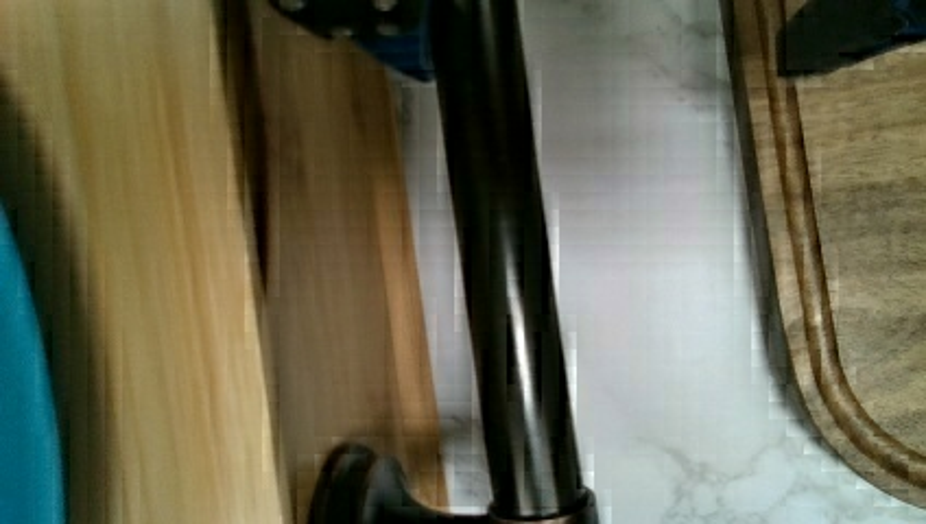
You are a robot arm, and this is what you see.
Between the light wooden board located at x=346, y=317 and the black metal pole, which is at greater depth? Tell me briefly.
The light wooden board is further.
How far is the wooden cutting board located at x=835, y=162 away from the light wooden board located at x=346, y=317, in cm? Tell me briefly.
Best guess: 15.6 cm.
